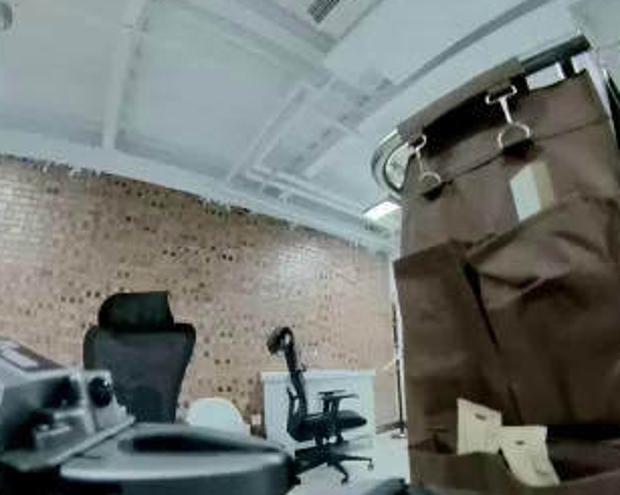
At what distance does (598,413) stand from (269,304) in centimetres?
300.7

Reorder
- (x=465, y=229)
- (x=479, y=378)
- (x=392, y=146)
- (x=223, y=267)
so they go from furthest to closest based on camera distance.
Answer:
(x=223, y=267) → (x=392, y=146) → (x=465, y=229) → (x=479, y=378)

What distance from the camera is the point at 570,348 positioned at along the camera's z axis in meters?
0.146

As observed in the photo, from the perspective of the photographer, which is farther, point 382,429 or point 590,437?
point 382,429

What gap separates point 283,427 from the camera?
241.0cm

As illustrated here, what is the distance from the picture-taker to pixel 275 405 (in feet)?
8.297

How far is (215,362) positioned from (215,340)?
0.629 ft

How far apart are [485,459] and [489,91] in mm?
349

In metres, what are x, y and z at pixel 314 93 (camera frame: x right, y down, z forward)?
(-0.012, -1.084, 2.198)

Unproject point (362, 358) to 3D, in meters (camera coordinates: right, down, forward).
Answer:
(0.565, 1.265, 3.331)

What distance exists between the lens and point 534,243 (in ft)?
0.550

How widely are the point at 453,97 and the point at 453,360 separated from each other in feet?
0.898

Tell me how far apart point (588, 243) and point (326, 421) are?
7.278 ft

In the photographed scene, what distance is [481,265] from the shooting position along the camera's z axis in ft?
0.663

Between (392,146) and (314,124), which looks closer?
(392,146)

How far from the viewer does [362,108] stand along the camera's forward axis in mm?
2426

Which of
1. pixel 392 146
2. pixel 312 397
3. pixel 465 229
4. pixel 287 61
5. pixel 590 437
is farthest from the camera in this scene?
pixel 312 397

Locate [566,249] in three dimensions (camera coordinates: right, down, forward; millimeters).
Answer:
(157, -7, 149)

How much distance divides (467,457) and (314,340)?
3.033 m

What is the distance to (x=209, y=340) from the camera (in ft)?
8.694

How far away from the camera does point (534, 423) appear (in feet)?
0.559

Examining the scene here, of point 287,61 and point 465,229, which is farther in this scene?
point 287,61

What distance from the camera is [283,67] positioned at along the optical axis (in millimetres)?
2106
